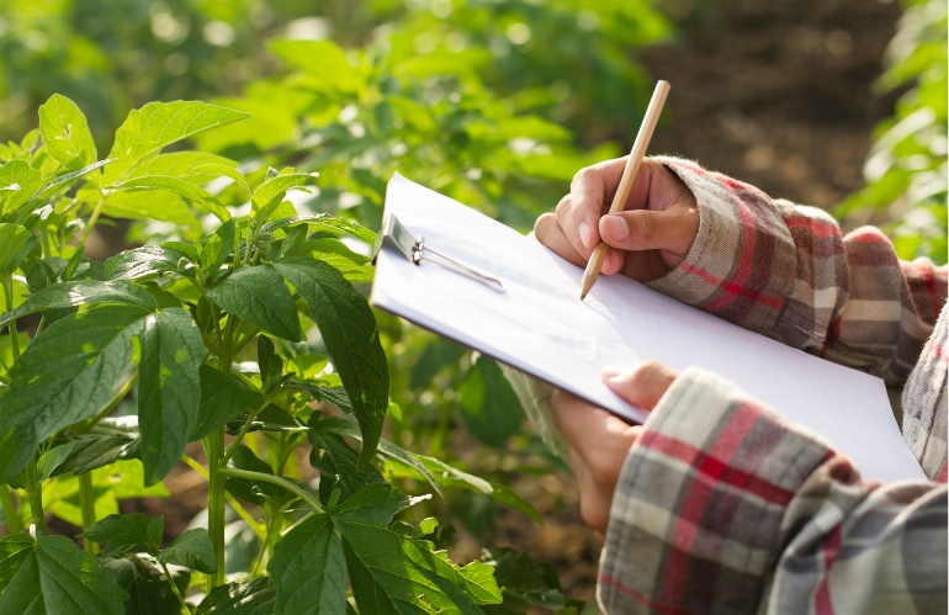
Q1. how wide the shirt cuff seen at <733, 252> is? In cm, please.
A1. 11.3 cm

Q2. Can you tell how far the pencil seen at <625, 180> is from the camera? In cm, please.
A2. 85.6 cm

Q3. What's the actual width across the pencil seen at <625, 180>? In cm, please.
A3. 0.7 cm

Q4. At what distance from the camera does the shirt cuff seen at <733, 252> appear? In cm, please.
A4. 88.8 cm

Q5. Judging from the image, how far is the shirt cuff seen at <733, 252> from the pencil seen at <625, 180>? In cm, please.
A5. 8.8 cm

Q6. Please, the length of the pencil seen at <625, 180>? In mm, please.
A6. 138 mm

